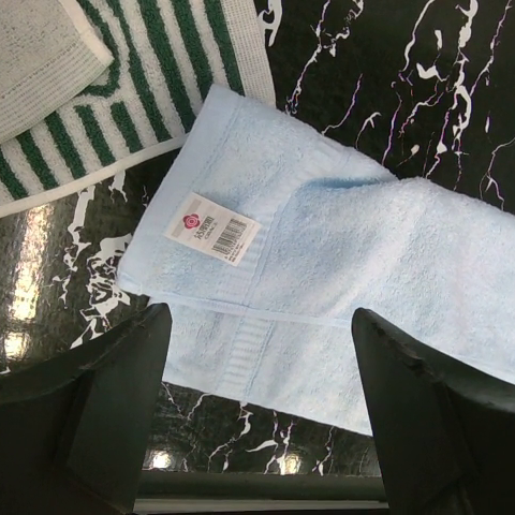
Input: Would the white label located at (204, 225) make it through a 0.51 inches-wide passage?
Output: no
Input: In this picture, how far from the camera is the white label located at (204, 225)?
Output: 9.1 inches
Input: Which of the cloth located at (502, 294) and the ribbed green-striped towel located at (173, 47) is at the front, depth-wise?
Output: the ribbed green-striped towel
